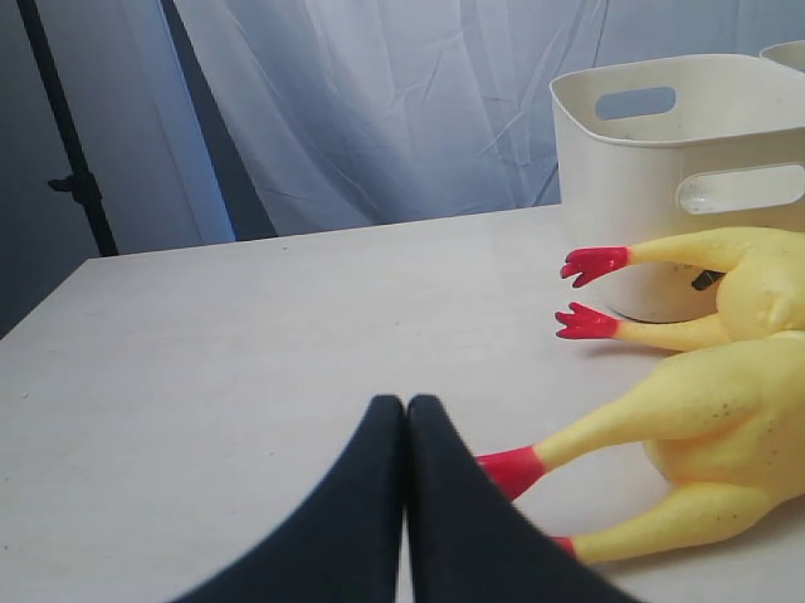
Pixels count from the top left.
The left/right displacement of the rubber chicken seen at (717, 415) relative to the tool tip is 13.9 centimeters right.
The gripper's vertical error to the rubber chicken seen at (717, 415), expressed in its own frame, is 8.4 centimeters down.
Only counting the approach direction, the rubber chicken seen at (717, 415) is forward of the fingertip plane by 13.7 centimeters.
